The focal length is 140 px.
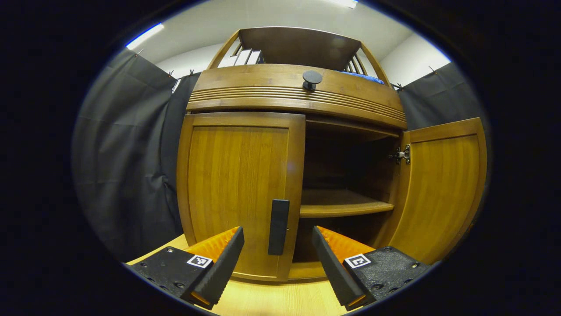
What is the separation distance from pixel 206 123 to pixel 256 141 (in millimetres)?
123

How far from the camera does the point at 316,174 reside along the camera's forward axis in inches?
25.60

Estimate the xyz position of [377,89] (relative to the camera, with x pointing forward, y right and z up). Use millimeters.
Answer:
(260, 259, 212)

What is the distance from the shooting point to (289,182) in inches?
10.23

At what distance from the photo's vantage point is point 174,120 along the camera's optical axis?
0.828 meters

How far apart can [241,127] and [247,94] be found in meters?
0.084

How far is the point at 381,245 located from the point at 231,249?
42.9 cm

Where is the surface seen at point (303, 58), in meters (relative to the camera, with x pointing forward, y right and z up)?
(0.559, 0.128, 0.620)

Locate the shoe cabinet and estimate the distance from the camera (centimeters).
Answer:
[298, 94], 26.1 centimeters

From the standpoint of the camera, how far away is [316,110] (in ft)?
0.851

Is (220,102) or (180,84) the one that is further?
(180,84)

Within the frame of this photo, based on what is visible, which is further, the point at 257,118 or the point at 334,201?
the point at 334,201

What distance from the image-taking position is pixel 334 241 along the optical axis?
10.1 centimetres

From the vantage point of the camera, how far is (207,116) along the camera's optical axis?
264 millimetres

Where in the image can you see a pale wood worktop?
[280, 298]

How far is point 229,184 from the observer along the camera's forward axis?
0.261 meters

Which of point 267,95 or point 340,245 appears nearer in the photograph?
point 340,245

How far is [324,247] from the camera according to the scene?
9.6cm

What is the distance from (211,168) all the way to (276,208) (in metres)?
0.158
